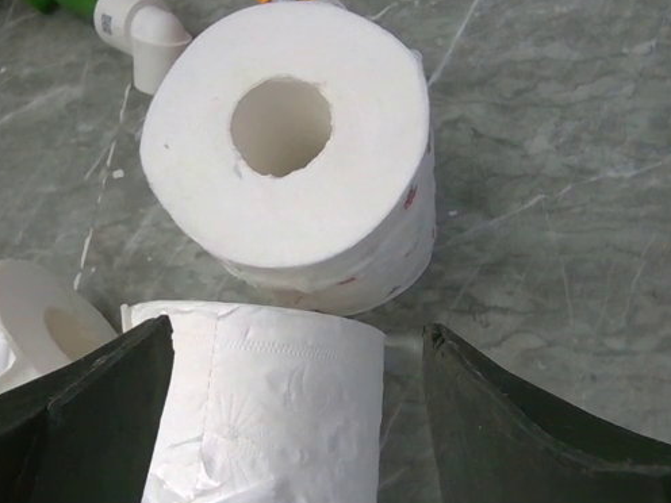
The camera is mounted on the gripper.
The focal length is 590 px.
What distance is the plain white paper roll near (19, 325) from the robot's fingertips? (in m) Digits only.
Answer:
0.151
